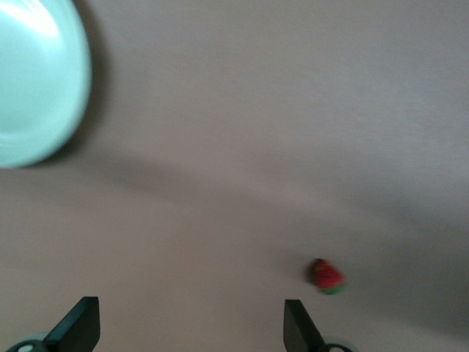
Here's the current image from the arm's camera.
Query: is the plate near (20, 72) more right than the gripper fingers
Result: no
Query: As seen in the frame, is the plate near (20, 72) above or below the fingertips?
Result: above
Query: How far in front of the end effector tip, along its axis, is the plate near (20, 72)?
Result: roughly 141 millimeters
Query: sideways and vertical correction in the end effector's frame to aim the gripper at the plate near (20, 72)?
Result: left: 168 millimeters and up: 167 millimeters
